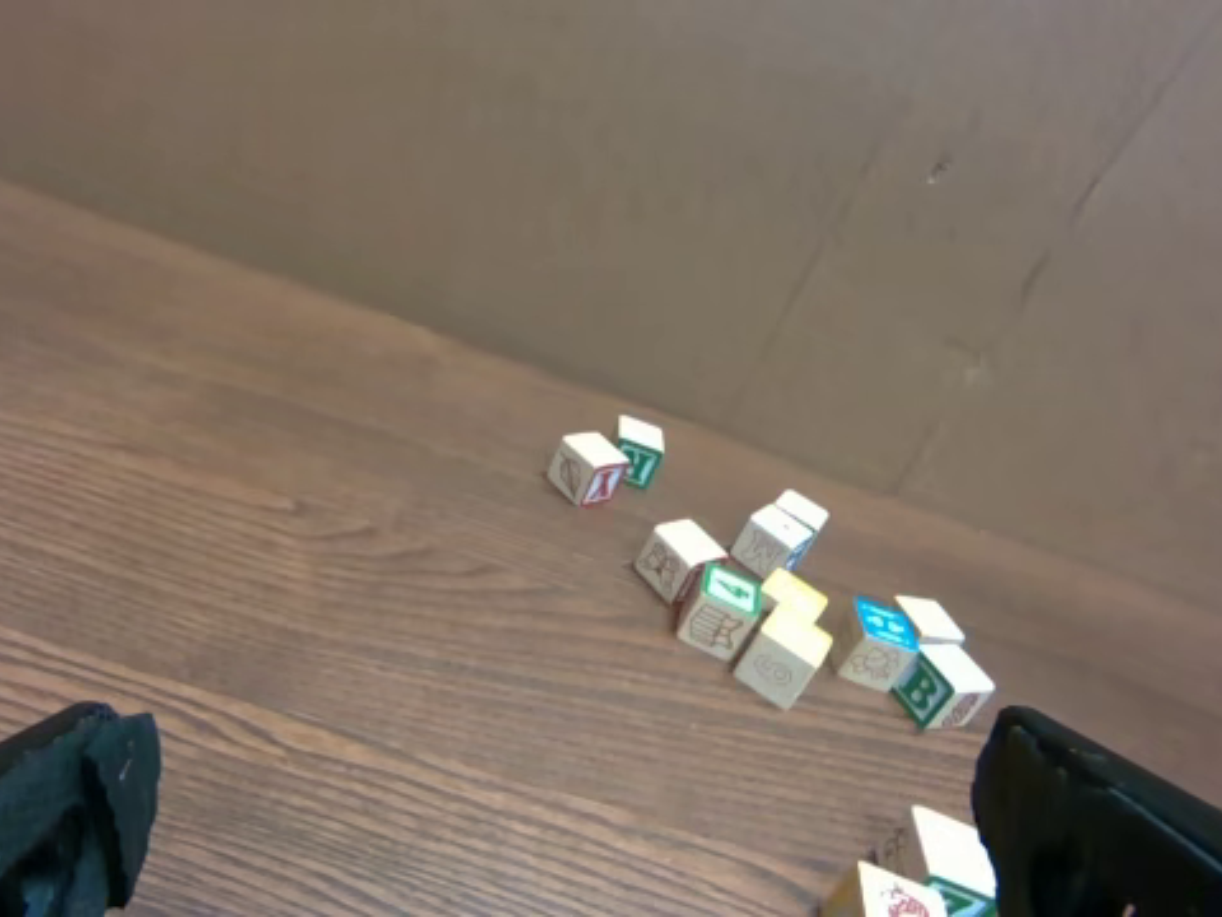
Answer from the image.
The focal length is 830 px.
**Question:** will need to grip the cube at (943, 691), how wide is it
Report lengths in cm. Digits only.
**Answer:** 4.0

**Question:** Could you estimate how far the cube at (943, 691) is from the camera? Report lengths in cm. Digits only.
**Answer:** 40.2

